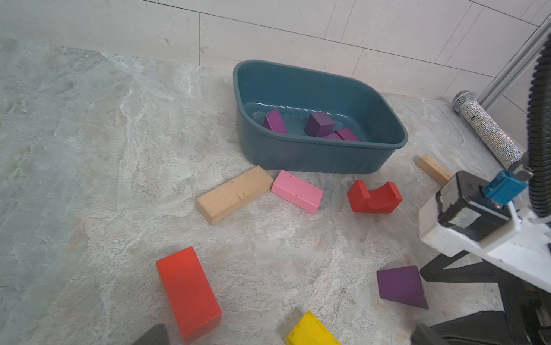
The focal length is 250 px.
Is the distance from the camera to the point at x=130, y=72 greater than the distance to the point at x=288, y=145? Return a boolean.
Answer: True
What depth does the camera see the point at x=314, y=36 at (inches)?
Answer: 20.0 inches.
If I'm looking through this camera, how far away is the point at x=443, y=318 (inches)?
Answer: 10.0 inches.
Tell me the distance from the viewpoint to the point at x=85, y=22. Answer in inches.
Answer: 16.0 inches.
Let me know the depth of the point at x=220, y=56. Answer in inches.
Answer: 18.8 inches.
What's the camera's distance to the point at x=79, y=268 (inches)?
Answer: 8.4 inches.
